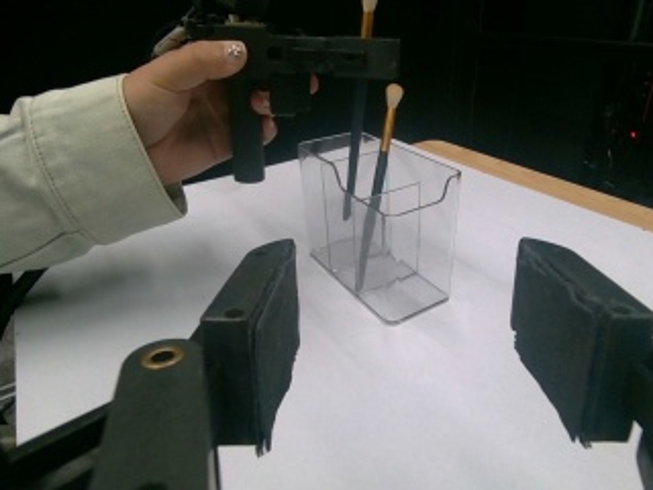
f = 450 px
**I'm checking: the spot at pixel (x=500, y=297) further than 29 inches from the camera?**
Nope

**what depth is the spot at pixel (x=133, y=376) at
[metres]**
It's 0.063 metres away.

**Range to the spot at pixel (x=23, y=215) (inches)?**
It's roughly 12.0 inches from the lens.

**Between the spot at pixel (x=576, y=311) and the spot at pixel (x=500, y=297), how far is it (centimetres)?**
Just about 27.4 centimetres.

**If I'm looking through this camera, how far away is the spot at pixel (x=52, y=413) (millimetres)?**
Around 269 millimetres.

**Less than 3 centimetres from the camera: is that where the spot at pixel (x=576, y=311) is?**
Nope

